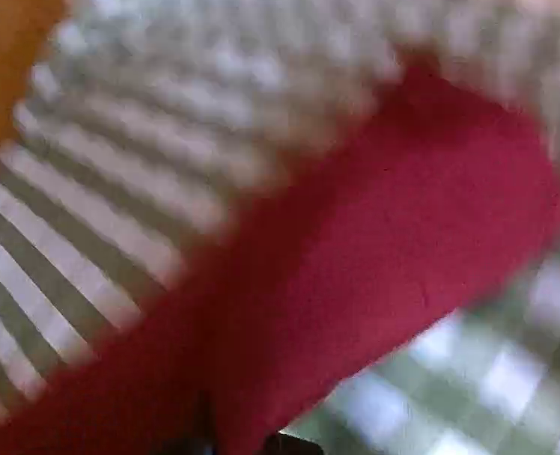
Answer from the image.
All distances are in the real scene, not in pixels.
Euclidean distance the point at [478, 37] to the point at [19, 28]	35.4cm
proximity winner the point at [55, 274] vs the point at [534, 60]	the point at [534, 60]
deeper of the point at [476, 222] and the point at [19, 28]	the point at [19, 28]
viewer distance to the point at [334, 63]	22.2cm
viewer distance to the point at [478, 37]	20.1cm
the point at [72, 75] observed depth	31.1cm
